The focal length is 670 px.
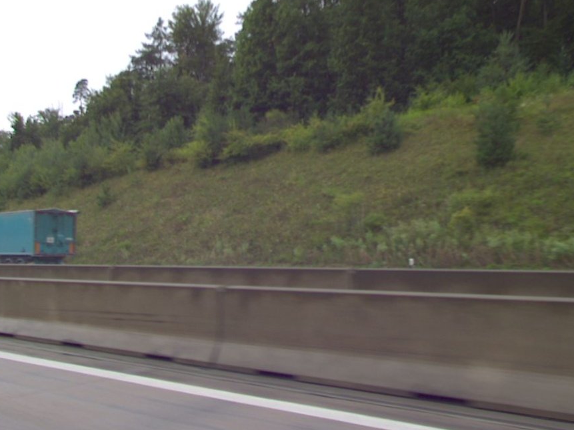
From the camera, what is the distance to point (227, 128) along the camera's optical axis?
5357 cm

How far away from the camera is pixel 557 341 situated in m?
6.10

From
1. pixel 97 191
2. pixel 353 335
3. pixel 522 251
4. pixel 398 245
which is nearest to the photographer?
pixel 353 335

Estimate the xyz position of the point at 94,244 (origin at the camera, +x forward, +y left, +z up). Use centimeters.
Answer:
(3348, 996, -147)

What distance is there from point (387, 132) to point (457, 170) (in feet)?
22.9

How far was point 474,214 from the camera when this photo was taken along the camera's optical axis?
32717 millimetres

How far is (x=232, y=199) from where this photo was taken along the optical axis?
46799 millimetres

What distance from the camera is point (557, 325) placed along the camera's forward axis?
240 inches

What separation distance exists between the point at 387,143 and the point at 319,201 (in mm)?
5809

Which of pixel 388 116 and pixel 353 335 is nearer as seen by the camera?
pixel 353 335

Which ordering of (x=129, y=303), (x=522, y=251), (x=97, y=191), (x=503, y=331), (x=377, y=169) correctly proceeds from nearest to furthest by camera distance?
(x=503, y=331) < (x=129, y=303) < (x=522, y=251) < (x=377, y=169) < (x=97, y=191)

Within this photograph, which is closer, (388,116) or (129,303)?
(129,303)

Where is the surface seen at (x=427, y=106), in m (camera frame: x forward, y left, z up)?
(54.86, -11.02, 8.41)

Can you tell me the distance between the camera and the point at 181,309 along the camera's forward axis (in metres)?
8.84

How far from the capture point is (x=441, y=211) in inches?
1362

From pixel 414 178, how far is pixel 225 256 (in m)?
11.7

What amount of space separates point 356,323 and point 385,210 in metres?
29.7

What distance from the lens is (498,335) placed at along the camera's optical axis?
642 cm

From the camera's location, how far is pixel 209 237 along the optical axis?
42780 mm

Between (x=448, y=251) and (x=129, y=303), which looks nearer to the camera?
(x=129, y=303)

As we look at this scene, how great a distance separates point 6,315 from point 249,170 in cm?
3916

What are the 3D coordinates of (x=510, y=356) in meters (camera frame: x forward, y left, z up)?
(6.29, -2.02, -1.27)

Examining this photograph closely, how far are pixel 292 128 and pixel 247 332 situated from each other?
41.4 m
